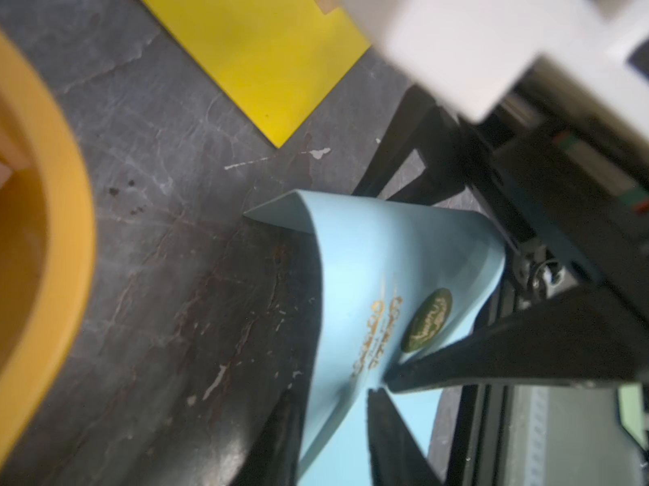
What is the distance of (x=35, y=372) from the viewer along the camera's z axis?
43 millimetres

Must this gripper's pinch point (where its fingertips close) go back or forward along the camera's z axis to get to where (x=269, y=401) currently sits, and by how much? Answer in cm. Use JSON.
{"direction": "forward", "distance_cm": 3.1}

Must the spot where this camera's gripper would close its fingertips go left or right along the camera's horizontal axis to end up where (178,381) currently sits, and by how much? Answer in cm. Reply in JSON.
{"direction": "left", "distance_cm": 6.0}

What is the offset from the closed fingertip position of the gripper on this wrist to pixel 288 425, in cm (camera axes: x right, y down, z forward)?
(-1.3, -0.5, -2.1)

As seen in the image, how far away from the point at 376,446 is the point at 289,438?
2.2 cm

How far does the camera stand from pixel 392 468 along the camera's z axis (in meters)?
0.060

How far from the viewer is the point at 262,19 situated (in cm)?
15.6

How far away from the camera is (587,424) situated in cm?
33.2

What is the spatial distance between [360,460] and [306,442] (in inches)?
1.89

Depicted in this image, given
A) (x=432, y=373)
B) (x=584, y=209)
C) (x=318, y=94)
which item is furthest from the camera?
(x=318, y=94)

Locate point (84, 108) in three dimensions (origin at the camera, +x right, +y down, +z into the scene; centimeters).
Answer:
(-9.0, -4.7, 10.6)

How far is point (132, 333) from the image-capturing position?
103 millimetres

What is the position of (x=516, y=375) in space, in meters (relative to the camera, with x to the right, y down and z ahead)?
(0.058, 0.037, 0.079)

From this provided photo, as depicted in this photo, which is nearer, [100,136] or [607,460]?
[100,136]

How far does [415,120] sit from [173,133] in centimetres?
10.5

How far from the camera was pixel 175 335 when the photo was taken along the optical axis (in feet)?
0.360

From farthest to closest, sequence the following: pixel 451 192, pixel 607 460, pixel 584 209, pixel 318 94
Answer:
1. pixel 607 460
2. pixel 318 94
3. pixel 451 192
4. pixel 584 209

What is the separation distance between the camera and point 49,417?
88 mm

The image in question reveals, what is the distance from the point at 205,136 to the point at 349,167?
3.37 inches

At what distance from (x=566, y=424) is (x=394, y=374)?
33.7 cm

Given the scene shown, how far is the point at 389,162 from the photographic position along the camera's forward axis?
12.1cm

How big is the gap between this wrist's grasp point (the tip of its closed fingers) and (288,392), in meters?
0.016

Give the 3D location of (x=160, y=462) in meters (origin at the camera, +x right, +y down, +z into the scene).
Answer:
(-0.060, 0.075, 0.101)

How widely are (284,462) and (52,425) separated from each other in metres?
0.080

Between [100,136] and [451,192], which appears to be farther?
[451,192]

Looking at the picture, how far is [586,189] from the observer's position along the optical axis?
73 millimetres

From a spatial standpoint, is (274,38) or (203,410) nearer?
(203,410)
